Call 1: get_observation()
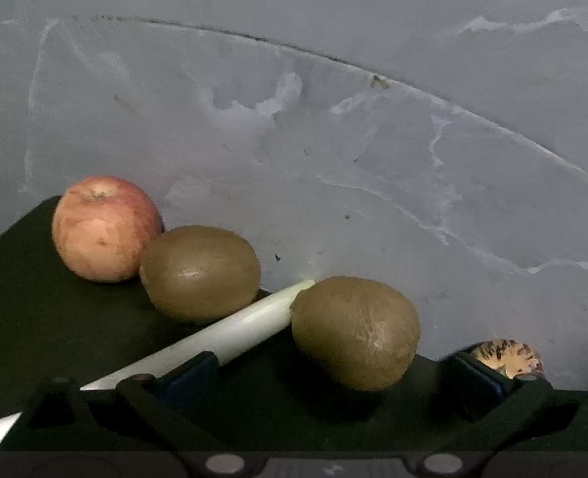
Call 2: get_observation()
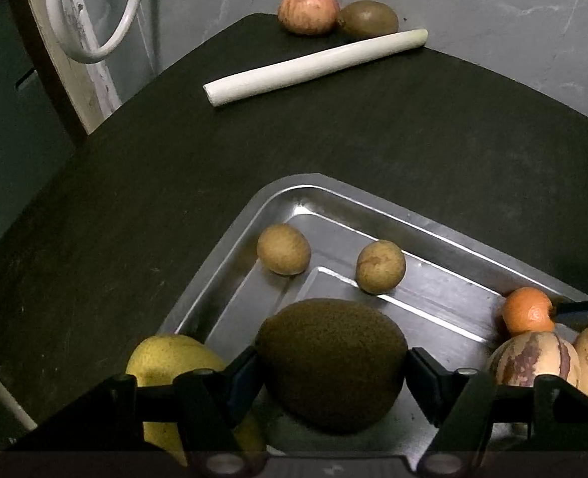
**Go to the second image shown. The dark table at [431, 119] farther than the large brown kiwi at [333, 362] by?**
159 mm.

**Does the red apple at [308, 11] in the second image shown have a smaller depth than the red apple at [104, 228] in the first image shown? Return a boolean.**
False

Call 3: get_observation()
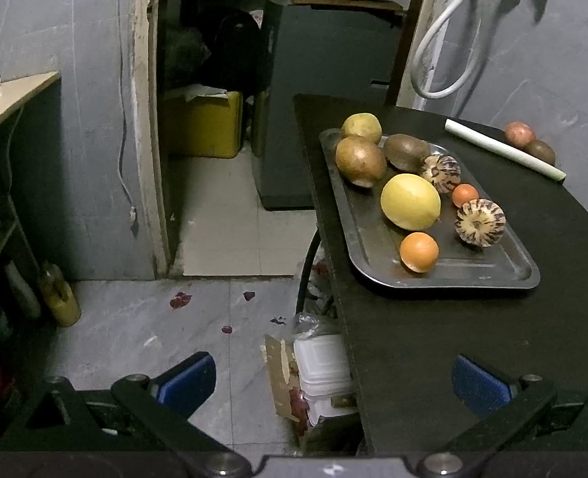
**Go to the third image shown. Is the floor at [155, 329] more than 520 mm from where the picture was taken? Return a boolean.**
True

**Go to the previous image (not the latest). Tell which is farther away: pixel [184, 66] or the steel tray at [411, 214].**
Pixel [184, 66].

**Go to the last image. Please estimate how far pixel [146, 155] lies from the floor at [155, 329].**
537 mm.

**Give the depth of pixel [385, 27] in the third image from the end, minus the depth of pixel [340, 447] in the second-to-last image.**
-41 mm.

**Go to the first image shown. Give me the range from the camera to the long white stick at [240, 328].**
181 mm.

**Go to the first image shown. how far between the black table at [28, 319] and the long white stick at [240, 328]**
140 mm.

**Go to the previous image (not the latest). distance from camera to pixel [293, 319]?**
151 mm.

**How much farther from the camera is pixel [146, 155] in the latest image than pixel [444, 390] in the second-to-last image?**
893 mm.

